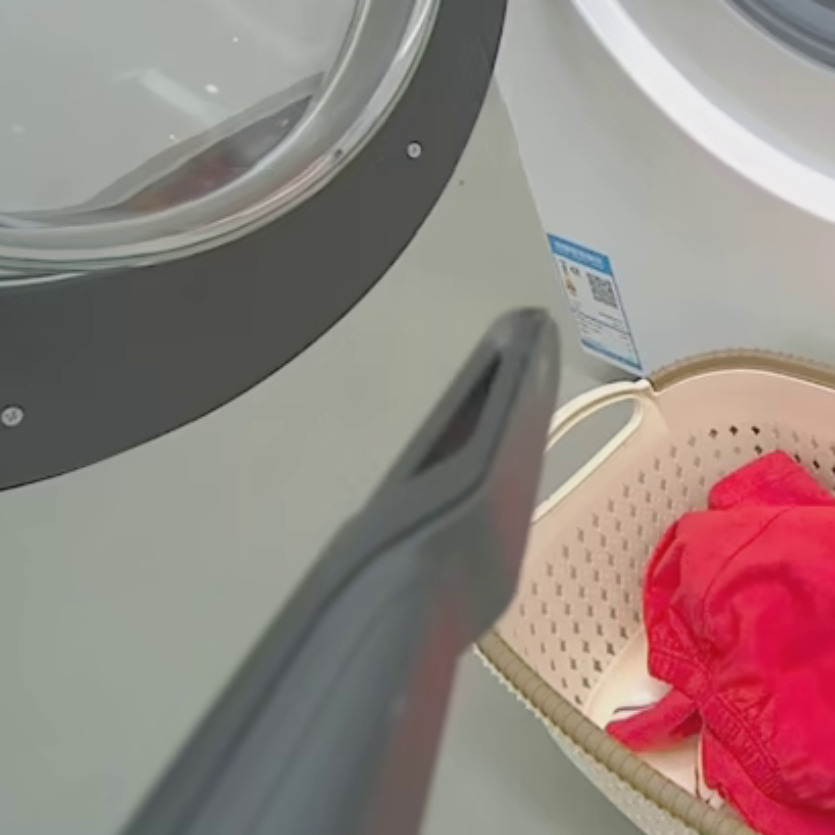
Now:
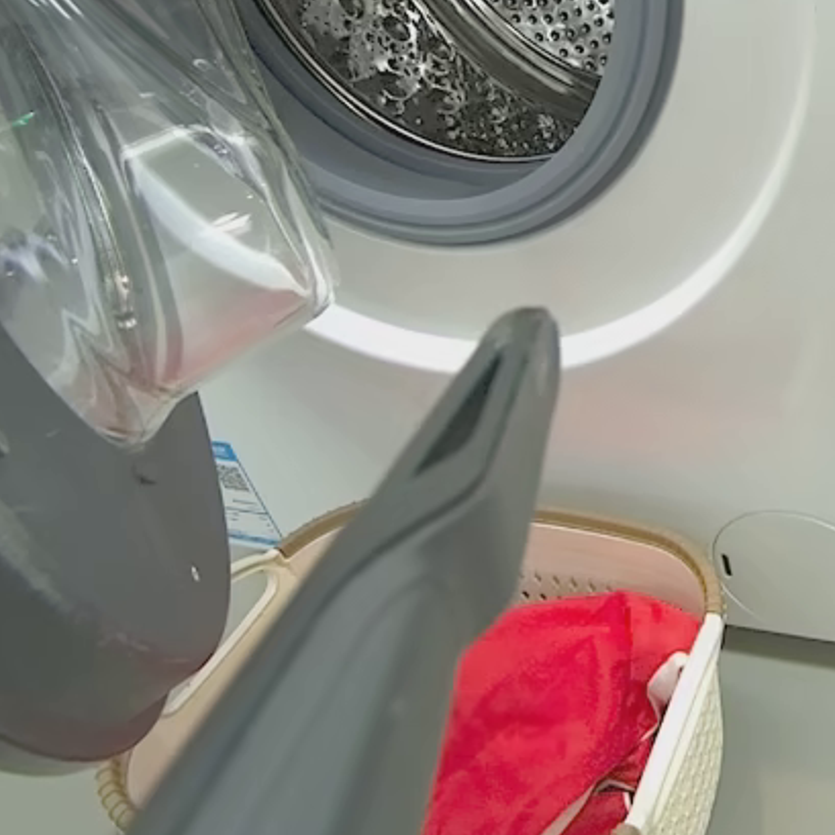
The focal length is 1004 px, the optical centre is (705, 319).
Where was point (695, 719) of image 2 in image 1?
out of view
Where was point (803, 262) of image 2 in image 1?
out of view
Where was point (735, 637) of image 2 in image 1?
out of view
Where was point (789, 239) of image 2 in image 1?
out of view
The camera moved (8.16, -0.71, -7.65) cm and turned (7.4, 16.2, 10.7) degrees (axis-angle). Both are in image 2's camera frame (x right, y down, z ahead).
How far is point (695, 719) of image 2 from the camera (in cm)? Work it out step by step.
Same point in image 1: out of view, so can't triangulate
Depth ≈ 45.4 cm
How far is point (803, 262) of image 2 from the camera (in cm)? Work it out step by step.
Same point in image 1: out of view, so can't triangulate
Depth ≈ 46.8 cm
